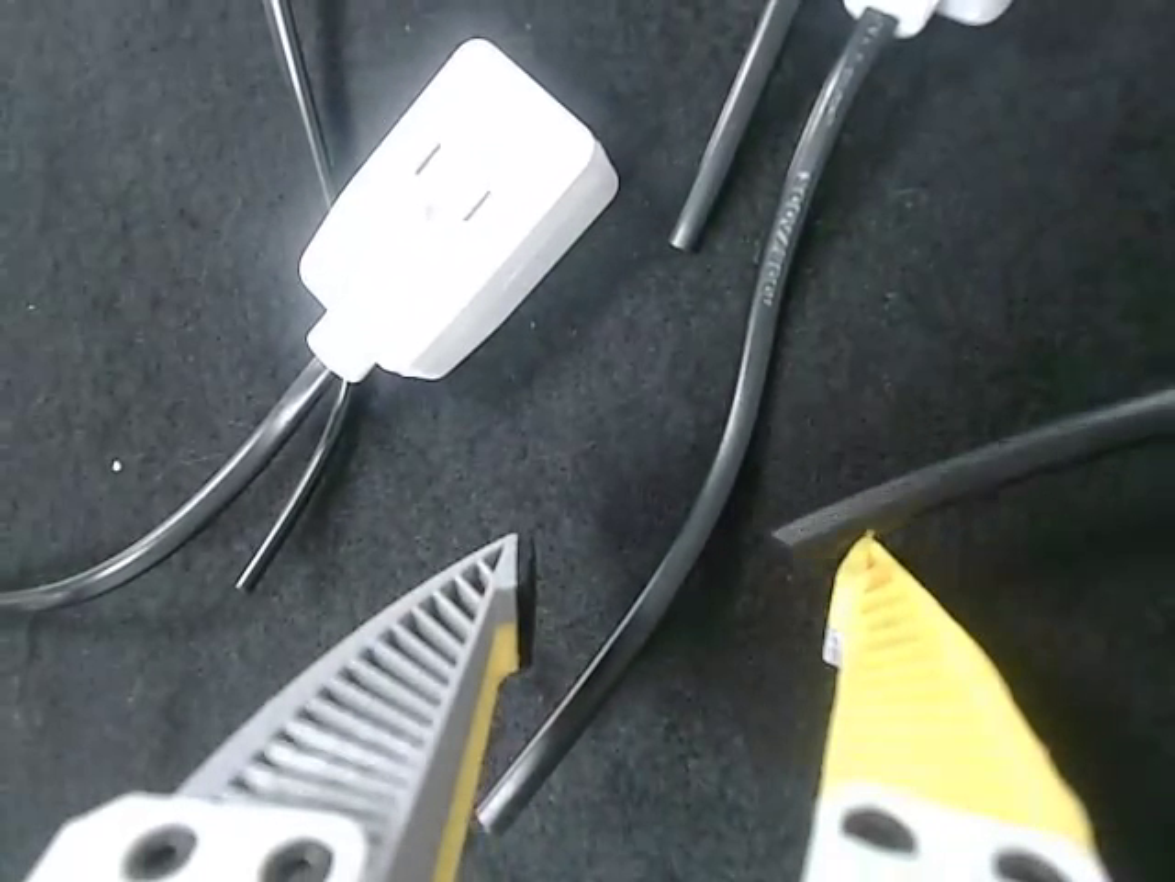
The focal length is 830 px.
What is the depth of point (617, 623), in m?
0.138
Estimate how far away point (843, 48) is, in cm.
13.2
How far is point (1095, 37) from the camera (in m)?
0.122
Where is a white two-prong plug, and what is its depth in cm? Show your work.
Location: (487, 182)
Opposite edges: (326, 365), (556, 100)
Span in pixels = √((556 - 326)² + (365 - 100)²) = 351 px
Real span ≈ 5.6 cm
Depth = focal length · real span / span in pixels = 830 · 5.6 / 351 = 13.2 cm
